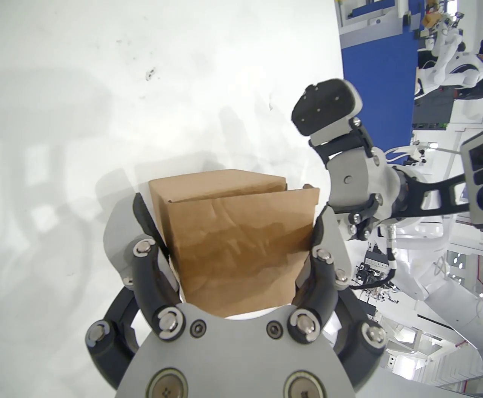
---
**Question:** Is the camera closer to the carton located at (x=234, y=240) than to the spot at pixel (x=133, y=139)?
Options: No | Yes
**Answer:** Yes

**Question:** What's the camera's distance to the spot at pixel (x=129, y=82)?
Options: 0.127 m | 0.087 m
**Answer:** 0.127 m

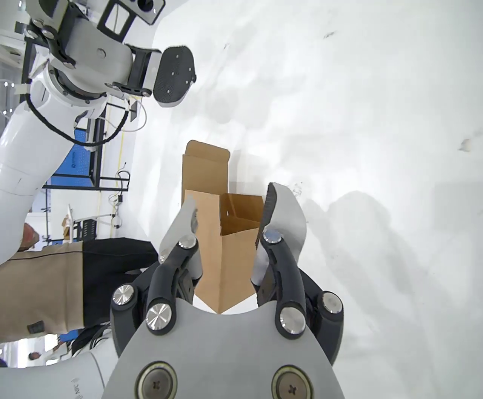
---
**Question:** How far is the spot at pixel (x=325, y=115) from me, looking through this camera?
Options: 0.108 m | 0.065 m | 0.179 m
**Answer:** 0.179 m

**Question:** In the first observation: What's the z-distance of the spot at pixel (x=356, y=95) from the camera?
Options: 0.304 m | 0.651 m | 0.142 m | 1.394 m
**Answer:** 0.142 m

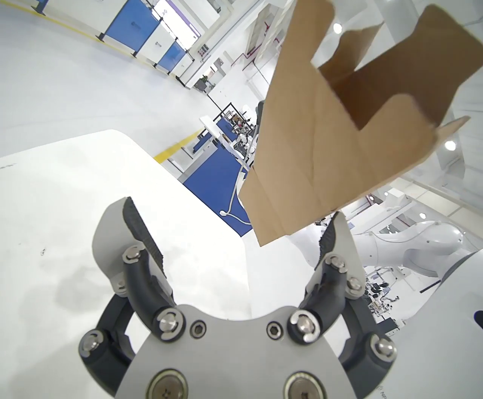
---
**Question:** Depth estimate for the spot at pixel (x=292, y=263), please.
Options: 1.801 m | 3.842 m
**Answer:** 3.842 m

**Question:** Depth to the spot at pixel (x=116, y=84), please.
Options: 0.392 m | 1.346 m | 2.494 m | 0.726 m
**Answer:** 2.494 m

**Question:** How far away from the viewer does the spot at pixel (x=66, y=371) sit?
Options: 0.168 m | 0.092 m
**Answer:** 0.168 m

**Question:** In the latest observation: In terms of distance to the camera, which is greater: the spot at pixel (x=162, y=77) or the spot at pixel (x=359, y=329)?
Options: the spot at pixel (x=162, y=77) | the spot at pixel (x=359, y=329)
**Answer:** the spot at pixel (x=162, y=77)

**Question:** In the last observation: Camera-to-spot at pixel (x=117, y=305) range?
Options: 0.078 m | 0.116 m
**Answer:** 0.078 m

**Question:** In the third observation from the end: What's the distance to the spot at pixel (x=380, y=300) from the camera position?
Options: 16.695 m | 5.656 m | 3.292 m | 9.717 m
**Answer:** 5.656 m

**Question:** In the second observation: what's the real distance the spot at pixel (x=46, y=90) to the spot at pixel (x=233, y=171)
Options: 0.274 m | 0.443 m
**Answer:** 0.274 m

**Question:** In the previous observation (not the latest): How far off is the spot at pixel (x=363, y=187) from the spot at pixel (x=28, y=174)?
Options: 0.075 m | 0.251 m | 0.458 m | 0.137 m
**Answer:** 0.458 m

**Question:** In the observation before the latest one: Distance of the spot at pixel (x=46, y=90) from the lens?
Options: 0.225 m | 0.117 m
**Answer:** 0.225 m

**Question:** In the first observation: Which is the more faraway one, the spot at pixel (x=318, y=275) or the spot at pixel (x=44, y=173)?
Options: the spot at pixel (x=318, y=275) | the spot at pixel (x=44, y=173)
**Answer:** the spot at pixel (x=44, y=173)

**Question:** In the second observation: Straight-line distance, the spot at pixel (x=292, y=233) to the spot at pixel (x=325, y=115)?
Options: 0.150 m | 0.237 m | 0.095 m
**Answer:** 0.150 m

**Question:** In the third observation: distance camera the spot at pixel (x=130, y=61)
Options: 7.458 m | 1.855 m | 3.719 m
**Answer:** 3.719 m

